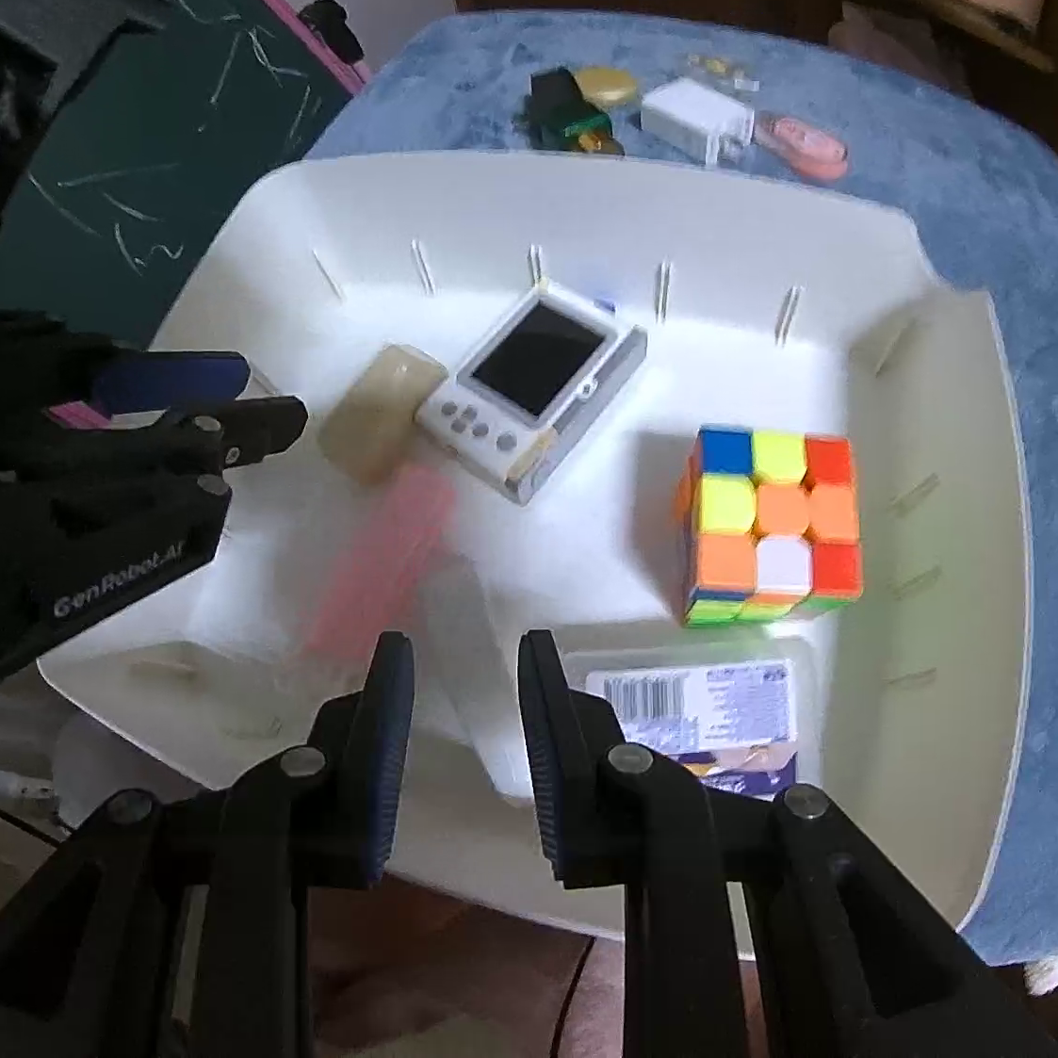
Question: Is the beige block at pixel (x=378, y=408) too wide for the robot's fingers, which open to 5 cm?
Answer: no

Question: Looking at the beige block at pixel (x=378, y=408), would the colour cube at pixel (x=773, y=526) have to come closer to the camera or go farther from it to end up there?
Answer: farther

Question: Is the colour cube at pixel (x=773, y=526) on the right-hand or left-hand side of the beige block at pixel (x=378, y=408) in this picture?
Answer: right

